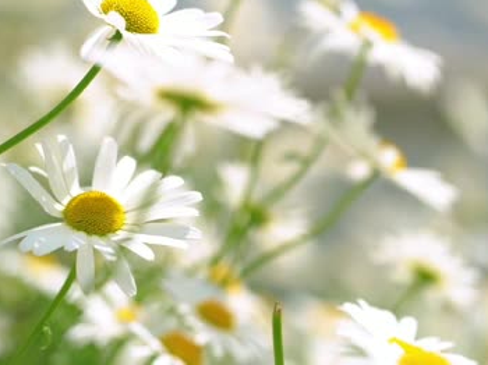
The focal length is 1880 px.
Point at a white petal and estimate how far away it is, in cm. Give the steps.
Location: (105, 165)
Edges: (99, 190), (110, 138)
Size in the image = sqrt((110 - 99)**2 + (190 - 138)**2) = 53 px
Physical size ~ 1.0 cm
Distance = focal length * physical size / size in the image = 1880 * 1.0 / 53 = 35.5 cm
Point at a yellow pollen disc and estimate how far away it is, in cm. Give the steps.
Location: (187, 101)
Edges: (156, 92), (218, 109)
Size in the image = sqrt((218 - 156)**2 + (109 - 92)**2) = 64 px
Physical size ~ 1.5 cm
Distance = focal length * physical size / size in the image = 1880 * 1.5 / 64 = 44.1 cm
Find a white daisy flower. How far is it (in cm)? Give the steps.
Location: (209, 94)
Edges: (110, 71), (308, 113)
Size in the image = sqrt((308 - 110)**2 + (113 - 71)**2) = 202 px
Physical size ~ 4.8 cm
Distance = focal length * physical size / size in the image = 1880 * 4.8 / 202 = 44.7 cm
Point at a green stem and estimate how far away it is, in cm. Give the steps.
Location: (314, 230)
Edges: (241, 276), (378, 176)
Size in the image = sqrt((378 - 241)**2 + (276 - 176)**2) = 170 px
Physical size ~ 4.4 cm
Distance = focal length * physical size / size in the image = 1880 * 4.4 / 170 = 48.7 cm
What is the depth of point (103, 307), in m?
0.451
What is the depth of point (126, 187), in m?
0.375
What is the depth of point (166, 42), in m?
0.363
